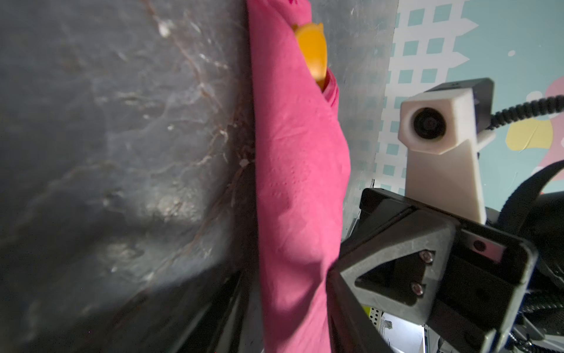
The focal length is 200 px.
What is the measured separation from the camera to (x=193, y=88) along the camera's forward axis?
60 millimetres

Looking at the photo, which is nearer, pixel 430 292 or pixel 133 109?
pixel 133 109

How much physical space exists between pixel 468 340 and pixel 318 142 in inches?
5.51

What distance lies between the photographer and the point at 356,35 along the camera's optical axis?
19.7 cm

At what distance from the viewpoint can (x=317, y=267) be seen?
91mm

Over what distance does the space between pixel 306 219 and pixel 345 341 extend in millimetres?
40

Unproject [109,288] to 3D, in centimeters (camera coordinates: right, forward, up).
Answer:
(-4.5, 5.0, -2.8)

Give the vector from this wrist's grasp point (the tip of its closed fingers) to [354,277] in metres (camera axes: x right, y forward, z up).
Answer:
(0.038, 0.012, -0.003)

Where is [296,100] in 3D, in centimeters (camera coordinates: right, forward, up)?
(0.4, 7.4, 2.5)

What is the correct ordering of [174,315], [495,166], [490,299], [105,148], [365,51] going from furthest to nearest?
[495,166] > [365,51] > [490,299] > [174,315] > [105,148]

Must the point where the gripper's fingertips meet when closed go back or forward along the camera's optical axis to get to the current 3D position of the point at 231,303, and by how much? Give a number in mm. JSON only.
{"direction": "back", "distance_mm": 21}

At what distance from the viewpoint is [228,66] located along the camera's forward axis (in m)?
0.070

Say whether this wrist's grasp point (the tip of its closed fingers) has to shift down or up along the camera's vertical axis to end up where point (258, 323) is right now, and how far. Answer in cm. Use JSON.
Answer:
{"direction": "down", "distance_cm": 3.7}

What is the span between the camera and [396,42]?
501 millimetres

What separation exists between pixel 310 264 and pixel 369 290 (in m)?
0.051

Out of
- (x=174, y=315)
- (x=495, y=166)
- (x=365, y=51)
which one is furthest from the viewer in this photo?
(x=495, y=166)

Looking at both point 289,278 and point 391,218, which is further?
point 391,218

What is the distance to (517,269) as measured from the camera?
0.346ft

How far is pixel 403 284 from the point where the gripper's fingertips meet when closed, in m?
0.087

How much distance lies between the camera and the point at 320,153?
0.271 ft

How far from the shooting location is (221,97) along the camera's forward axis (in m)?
0.070

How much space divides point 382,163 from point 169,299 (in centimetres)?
62.7

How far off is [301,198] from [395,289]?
10.5 cm

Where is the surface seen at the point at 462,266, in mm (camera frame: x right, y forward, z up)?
(109, 121, -55)

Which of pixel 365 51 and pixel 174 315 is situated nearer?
pixel 174 315

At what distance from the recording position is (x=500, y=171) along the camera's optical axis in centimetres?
46.5

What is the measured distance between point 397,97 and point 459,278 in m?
0.514
